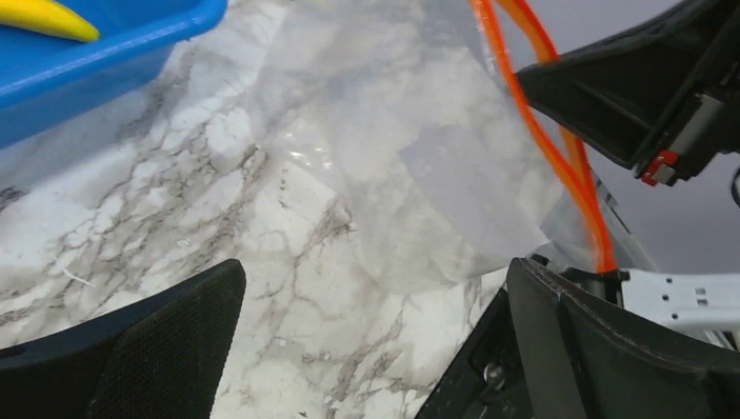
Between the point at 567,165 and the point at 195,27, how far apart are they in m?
0.269

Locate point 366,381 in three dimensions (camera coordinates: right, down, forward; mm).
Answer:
(-2, 168, 444)

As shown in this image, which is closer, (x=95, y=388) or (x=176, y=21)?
(x=95, y=388)

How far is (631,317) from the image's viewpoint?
9.1cm

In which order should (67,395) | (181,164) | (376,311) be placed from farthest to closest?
(376,311)
(181,164)
(67,395)

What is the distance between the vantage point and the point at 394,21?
2.008 ft

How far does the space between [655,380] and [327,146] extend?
17.95 inches

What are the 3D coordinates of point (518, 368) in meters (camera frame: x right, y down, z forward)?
(0.176, 0.188, 0.527)

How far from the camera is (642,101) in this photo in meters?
0.211

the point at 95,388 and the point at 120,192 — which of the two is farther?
the point at 120,192

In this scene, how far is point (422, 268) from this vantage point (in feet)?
1.692

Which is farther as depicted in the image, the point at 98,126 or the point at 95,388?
the point at 98,126

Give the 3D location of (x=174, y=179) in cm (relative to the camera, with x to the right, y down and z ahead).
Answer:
(-17.3, -2.7, 41.4)

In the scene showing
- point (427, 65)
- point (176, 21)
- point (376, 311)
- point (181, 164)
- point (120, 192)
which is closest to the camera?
point (176, 21)

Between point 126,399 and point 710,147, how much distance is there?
228mm

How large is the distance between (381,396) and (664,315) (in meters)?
0.280

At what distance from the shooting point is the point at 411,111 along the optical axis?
580mm

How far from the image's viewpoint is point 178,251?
15.70 inches

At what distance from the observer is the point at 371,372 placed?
0.449 m

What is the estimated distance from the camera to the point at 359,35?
57.5 centimetres

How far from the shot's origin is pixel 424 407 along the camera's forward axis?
1.528 ft

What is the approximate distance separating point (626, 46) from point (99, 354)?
226 mm

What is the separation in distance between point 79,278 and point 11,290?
4.0 centimetres
